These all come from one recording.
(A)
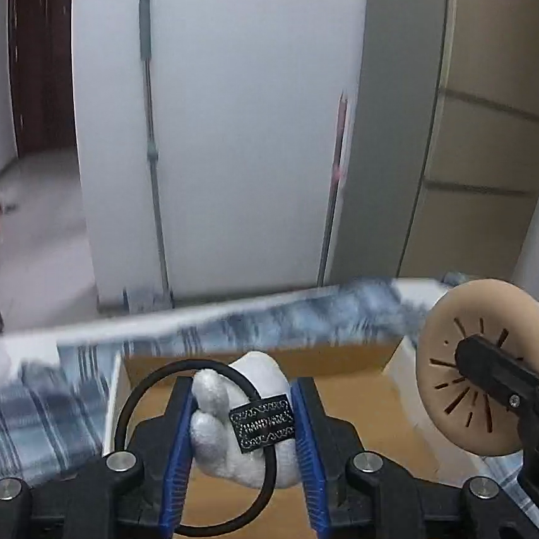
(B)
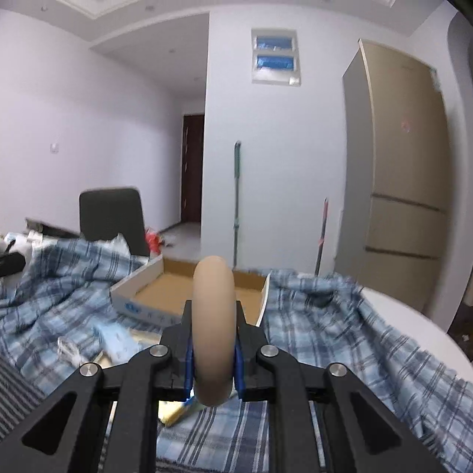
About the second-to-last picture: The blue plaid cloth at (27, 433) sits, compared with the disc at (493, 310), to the left in the photo.
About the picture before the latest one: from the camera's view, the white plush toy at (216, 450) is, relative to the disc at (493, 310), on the left.
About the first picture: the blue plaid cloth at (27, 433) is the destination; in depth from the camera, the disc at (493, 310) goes farther
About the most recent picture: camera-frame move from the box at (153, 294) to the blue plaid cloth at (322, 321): 30.4 centimeters right, 3.7 centimeters down and 8.0 centimeters back
